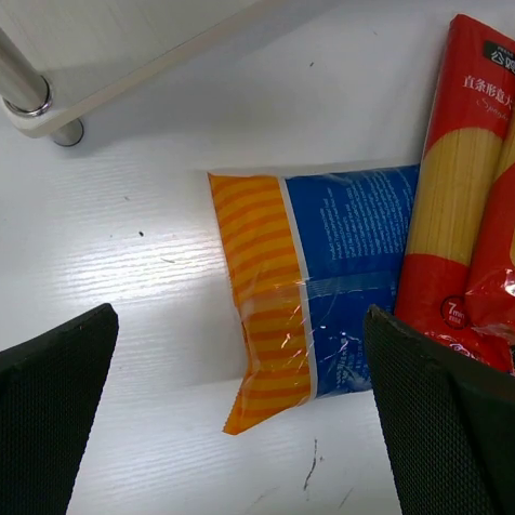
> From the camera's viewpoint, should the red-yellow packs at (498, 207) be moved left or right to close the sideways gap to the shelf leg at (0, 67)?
Left.
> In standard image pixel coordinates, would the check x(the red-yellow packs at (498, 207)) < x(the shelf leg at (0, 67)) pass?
No.
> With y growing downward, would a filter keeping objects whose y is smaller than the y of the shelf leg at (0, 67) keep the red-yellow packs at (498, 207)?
No.
